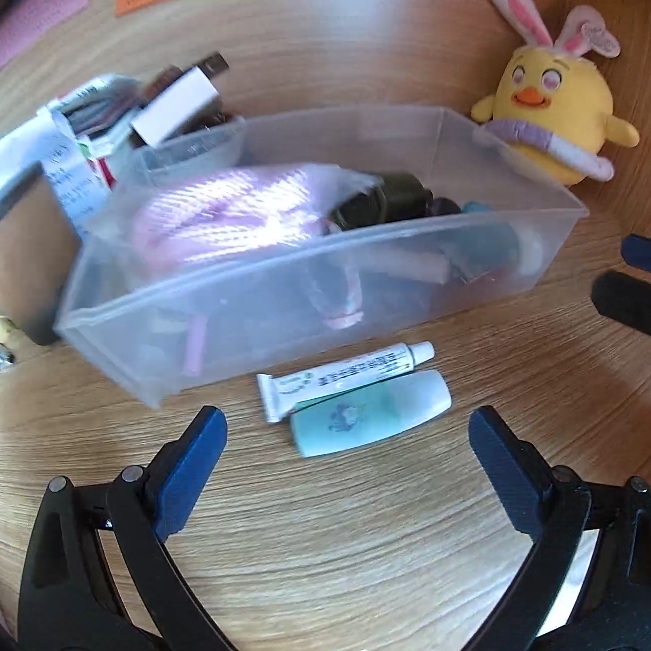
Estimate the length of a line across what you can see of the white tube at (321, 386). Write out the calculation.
Physical size ~ 7.5 cm
Endpoints: (261, 400), (418, 365)
Size in the image = sqrt((418 - 261)**2 + (400 - 365)**2) = 161 px
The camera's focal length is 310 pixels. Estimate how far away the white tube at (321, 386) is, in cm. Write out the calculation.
Depth = focal length * physical size / size in the image = 310 * 7.5 / 161 = 14.4 cm
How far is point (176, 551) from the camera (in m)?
0.096
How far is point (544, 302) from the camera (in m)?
0.183
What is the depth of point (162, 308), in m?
0.089
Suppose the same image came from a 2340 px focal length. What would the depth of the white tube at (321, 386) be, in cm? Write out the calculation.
Depth = focal length * physical size / size in the image = 2340 * 7.5 / 161 = 109.0 cm
